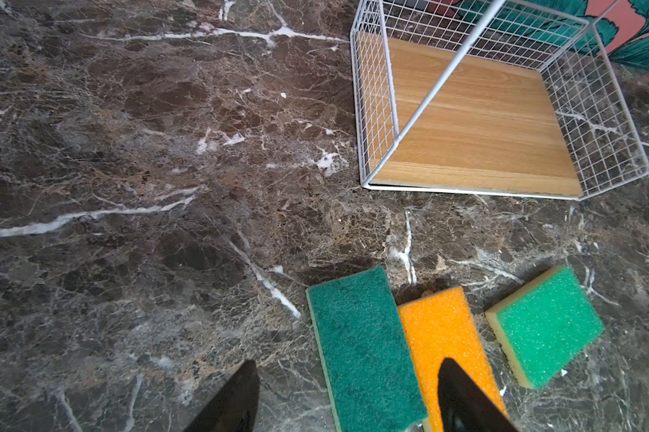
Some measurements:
Compared with the fingertips, the dark green sponge at (365, 358) sits off to the side by 17 mm to the right.
The up/down offset of the lowest board at (479, 121) from the tool axis, in the gripper's frame, is 34 mm up.
In the left-right direction, the lowest board at (479, 121) is displaced from the claw by 172 mm to the right.
Along where the gripper points, the separation between its tips and the lowest board at (479, 121) is 293 mm.
